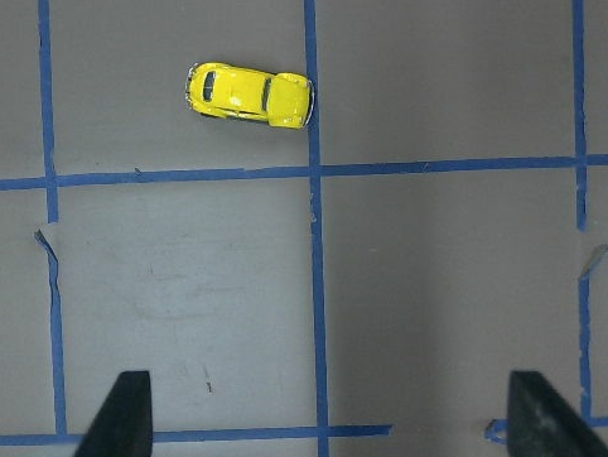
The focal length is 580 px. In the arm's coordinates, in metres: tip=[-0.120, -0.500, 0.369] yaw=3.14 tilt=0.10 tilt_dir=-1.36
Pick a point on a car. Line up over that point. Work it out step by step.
Car: at (221, 90)
Spot straight below the gripper: (302, 233)
Gap right in the picture ≈ -0.068 m
Gap up in the picture ≈ 0.127 m
Picture right, in the arm's axes = (cos(yaw), sin(yaw)) = (cos(3.14), sin(3.14)) = (-1.000, 0.002)
Picture up, in the arm's axes = (-sin(yaw), cos(yaw)) = (-0.002, -1.000)
Move = gap right · picture right + gap up · picture up = -0.068 · (-1.000, 0.002) + 0.127 · (-0.002, -1.000) = (0.068, -0.127) m
Target = tip + move = (-0.120, -0.500) + (0.068, -0.127) = (-0.052, -0.627) m
Distance to move = √(0.068² + (-0.127)²) = 0.144 m
Lined up already (within 0.02 m)? 0.144 ≥ 0.02, so no
